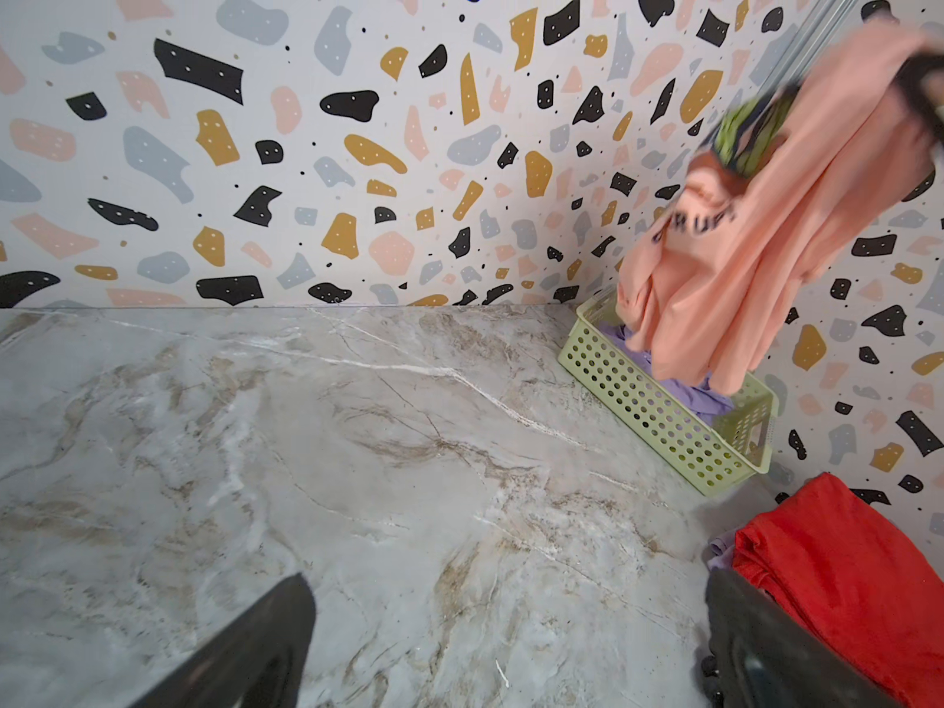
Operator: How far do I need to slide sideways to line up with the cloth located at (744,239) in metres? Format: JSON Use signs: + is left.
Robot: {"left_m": -0.188}
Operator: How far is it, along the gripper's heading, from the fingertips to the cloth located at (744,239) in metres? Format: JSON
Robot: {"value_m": 0.258}
